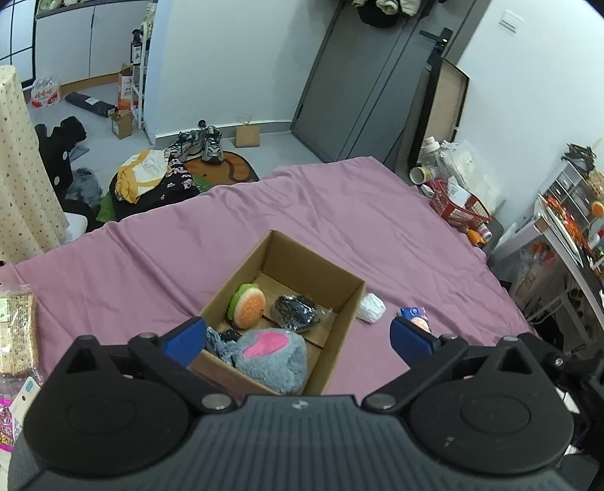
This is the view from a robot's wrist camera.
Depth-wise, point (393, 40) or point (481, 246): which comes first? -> Point (481, 246).
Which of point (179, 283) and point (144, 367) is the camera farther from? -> Point (179, 283).
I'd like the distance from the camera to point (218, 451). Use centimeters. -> 4.4 cm.
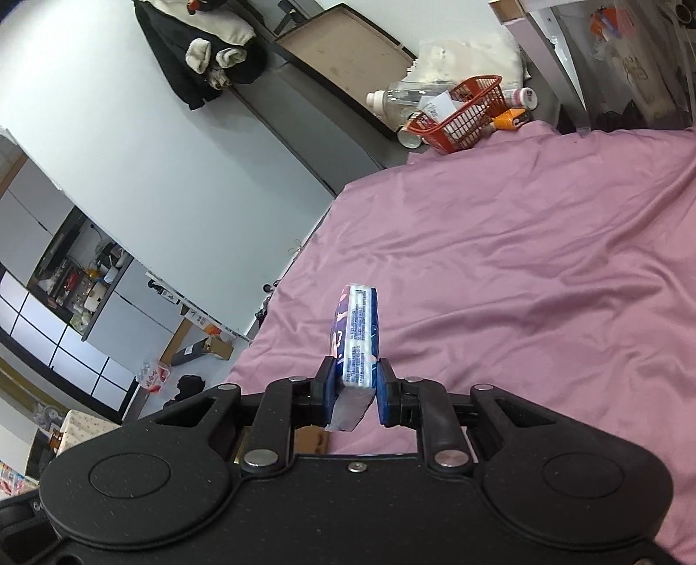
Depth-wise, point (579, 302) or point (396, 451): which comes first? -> Point (579, 302).
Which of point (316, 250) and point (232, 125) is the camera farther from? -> Point (232, 125).
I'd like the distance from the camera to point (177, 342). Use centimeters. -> 229.7 cm.
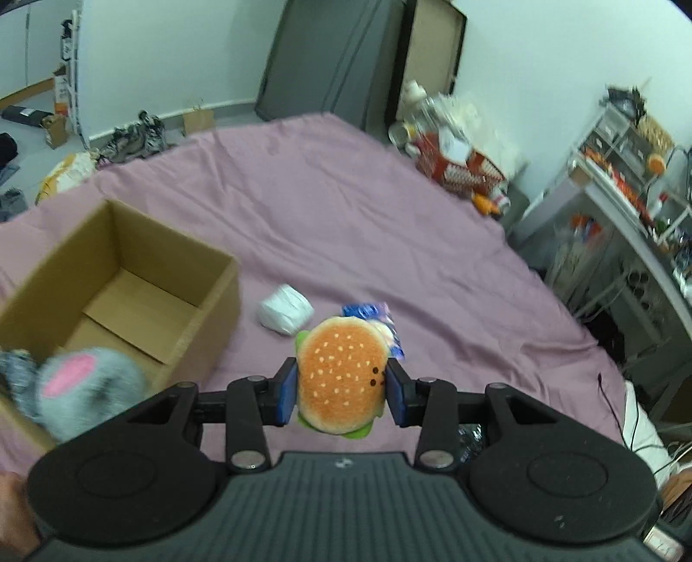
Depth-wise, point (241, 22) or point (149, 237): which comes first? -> Point (149, 237).
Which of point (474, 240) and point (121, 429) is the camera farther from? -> Point (474, 240).
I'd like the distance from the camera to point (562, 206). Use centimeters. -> 51.9 cm.
